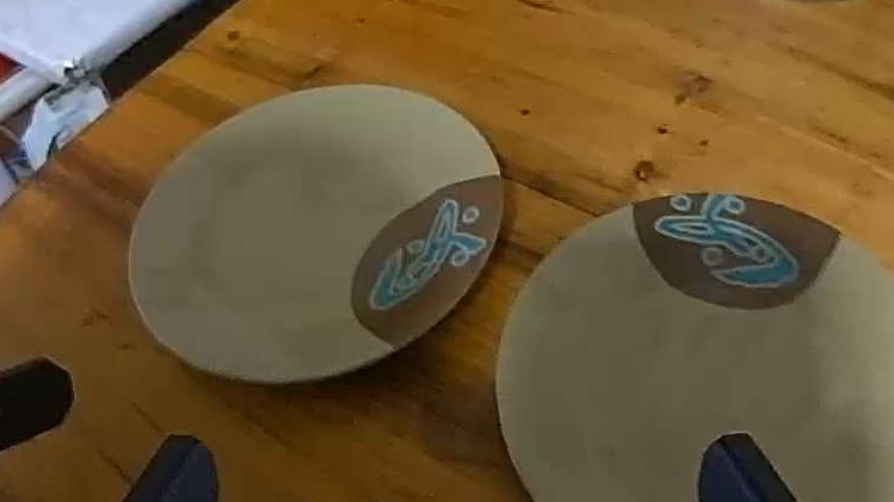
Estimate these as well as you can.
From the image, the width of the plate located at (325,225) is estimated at 15.0 centimetres.
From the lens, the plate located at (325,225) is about 29.0 centimetres away.
